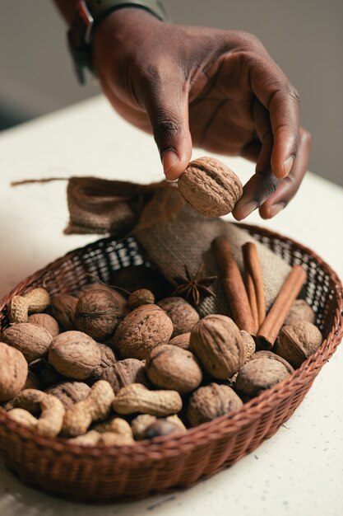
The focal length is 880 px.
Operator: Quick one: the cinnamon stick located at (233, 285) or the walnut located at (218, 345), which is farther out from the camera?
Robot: It's the cinnamon stick.
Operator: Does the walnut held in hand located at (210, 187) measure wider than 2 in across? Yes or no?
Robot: No.
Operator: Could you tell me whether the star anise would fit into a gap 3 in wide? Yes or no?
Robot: Yes.
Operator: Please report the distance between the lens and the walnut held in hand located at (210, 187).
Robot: The camera is 20.5 in from the walnut held in hand located at (210, 187).
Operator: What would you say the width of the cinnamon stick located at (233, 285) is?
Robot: I'd estimate 0.5 in.
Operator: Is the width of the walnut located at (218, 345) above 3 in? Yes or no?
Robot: No.
